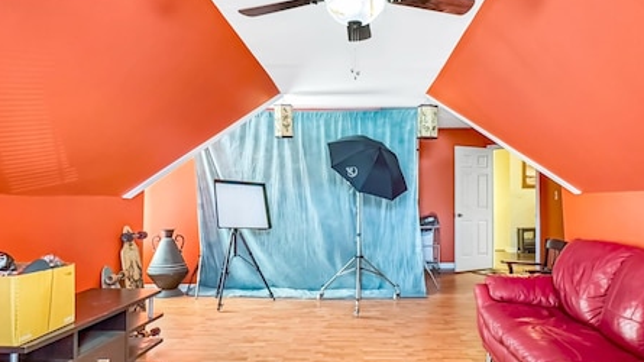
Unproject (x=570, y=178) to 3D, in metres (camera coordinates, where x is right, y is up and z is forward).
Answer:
(2.17, 0.02, 3.74)

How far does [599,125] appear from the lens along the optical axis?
259cm

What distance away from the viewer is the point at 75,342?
255cm

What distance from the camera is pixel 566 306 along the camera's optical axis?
119 inches

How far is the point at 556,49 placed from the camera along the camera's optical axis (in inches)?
91.6

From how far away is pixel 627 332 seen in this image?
228 cm

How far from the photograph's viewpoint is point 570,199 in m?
4.13

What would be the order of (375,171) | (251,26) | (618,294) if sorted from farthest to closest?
(375,171), (251,26), (618,294)

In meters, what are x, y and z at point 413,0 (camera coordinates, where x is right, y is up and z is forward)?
(0.47, 0.91, 2.26)

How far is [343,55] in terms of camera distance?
12.7 ft

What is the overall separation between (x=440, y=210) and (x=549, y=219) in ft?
5.60

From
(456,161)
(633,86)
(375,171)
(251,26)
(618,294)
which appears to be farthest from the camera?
(456,161)

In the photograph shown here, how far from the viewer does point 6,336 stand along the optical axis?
7.09 feet

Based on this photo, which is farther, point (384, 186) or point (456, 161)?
point (456, 161)

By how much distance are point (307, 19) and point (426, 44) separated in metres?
1.00

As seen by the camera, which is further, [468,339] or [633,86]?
[468,339]

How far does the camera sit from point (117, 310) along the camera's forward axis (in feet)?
9.57

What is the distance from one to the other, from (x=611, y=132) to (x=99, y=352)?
3283mm

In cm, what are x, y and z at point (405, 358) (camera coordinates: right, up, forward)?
(67, -140, 353)

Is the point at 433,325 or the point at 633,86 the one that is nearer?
the point at 633,86

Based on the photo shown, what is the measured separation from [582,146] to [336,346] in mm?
2521

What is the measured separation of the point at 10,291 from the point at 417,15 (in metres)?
2.69

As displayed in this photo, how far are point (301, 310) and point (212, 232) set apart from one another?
1.73 meters
